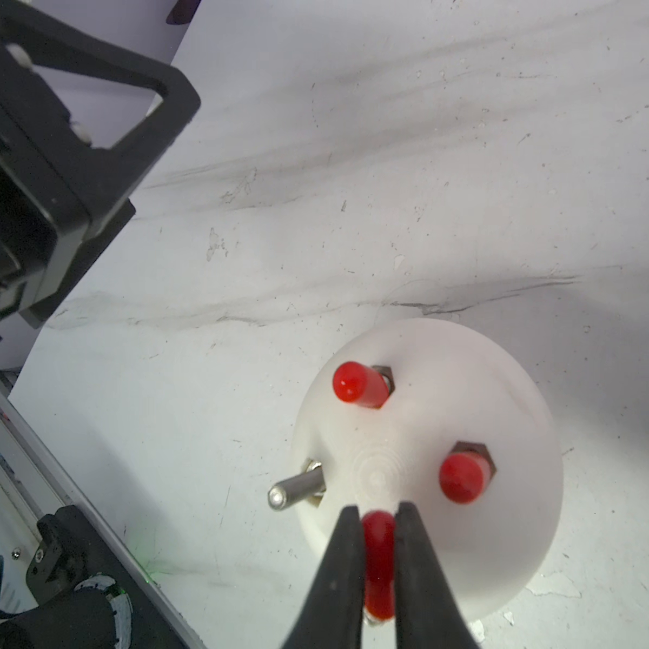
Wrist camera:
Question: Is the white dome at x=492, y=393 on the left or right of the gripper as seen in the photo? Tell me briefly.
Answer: Right, judging by the image.

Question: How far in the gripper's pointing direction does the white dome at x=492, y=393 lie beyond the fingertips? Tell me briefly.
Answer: 1.6 inches in the pointing direction.

